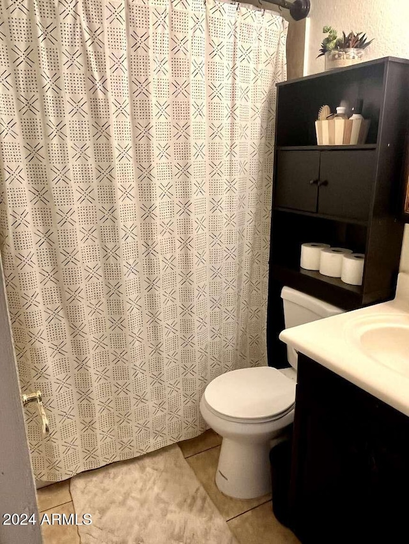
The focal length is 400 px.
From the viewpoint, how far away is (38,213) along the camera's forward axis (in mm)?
1455

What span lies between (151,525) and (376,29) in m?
2.13

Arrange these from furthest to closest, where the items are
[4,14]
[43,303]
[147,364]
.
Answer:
[147,364]
[43,303]
[4,14]

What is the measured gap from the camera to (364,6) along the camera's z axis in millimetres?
1556

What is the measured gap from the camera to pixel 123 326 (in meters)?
1.70

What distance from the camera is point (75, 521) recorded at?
5.21ft

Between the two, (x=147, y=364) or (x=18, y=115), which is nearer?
(x=18, y=115)

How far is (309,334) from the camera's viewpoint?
1.27 m

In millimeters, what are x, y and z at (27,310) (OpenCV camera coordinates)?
(-667, 147, 1488)

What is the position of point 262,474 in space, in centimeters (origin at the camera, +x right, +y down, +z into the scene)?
(25, 86, 169)

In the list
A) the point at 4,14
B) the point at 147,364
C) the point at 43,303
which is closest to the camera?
the point at 4,14

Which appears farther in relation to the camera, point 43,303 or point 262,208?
point 262,208

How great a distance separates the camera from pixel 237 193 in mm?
1845

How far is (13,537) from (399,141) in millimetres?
1550

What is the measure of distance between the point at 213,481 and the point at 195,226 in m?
1.15

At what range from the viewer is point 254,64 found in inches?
68.6

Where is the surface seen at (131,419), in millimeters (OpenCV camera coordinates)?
(-337, 689, 1839)

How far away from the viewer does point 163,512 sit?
5.34ft

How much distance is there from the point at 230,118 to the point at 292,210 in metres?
0.49

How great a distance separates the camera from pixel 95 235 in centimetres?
157

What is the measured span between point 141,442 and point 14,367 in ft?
4.97

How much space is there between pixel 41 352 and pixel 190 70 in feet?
4.16

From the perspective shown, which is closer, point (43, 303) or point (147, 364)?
point (43, 303)
